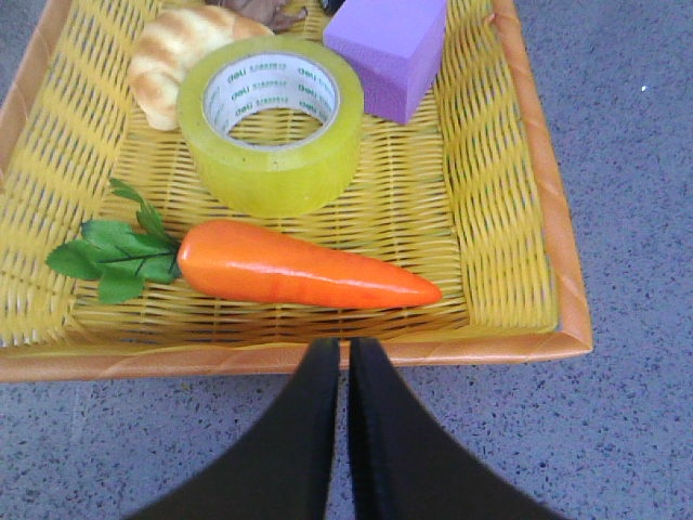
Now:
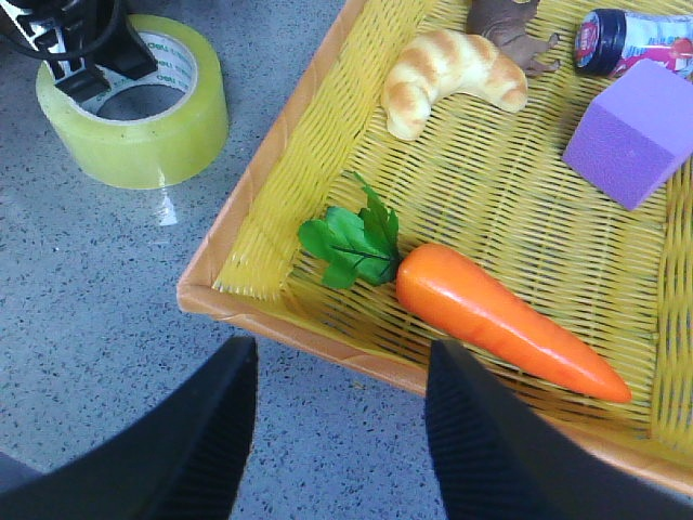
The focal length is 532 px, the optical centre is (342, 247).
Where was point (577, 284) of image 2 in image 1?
[375, 208]
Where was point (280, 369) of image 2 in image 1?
[97, 404]
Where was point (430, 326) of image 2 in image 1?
[237, 301]
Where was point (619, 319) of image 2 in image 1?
[419, 226]
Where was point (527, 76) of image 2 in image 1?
[278, 31]
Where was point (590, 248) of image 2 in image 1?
[379, 171]
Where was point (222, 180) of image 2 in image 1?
out of view
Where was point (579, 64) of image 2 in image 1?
[324, 5]
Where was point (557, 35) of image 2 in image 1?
out of view
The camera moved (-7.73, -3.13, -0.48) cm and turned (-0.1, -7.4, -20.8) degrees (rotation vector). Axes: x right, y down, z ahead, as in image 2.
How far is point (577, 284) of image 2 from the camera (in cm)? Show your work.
In image 1: (375, 208)
Lens distortion: small
Without the rotation = (375, 208) rotated by (0.1, 7.4, 20.8) degrees = (456, 233)
Parallax in x = 456 − 577 = -121 px
Pixels from centre = 456 − 342 = 114 px
Depth = (focal length × move right − pixels from centre × move ahead) / parallax = (532 × (-7.73) − 114 × (-0.48)) / (-121) = (-4112.36 − (-54.72)) / (-121) = -4057.64 / (-121) = 33.5 cm
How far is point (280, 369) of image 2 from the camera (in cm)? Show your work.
In image 1: (97, 404)
Lens distortion: small
Without the rotation = (97, 404) rotated by (0.1, 7.4, 20.8) degrees = (138, 315)
Parallax in x = 138 − 280 = -142 px
Pixels from centre = 138 − 342 = -204 px
Depth = (focal length × move right − pixels from centre × move ahead) / parallax = (532 × (-7.73) − (-204) × (-0.48)) / (-142) = (-4112.36 − 97.92) / (-142) = -4210.28 / (-142) = 29.6 cm
